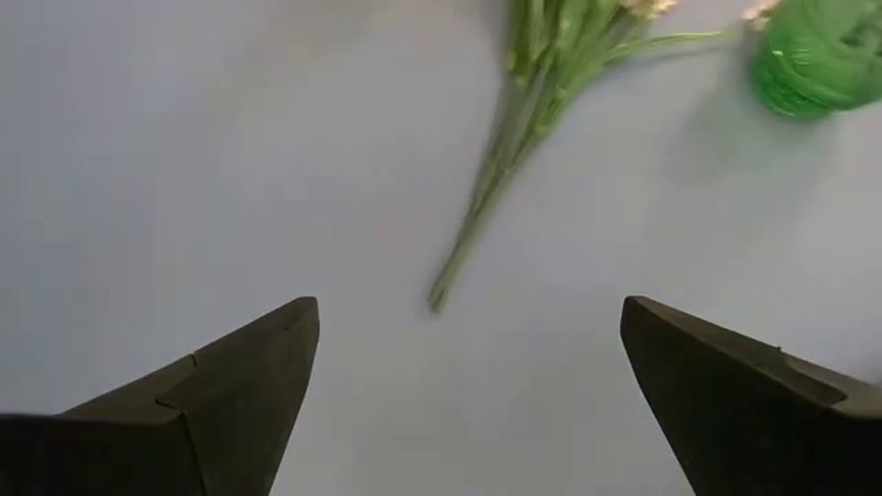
How far away from the viewer does the green vase @ <819, 54> sit?
A) 13.4in B) 8.4in
Answer: B
Based on the hand-eye camera, up or down to aim at the green vase @ <819, 54>?
A) down B) up
Answer: B
Horizontal alignment with the green vase @ <819, 54> requires moving which way, left or right?
A) right B) left
Answer: A
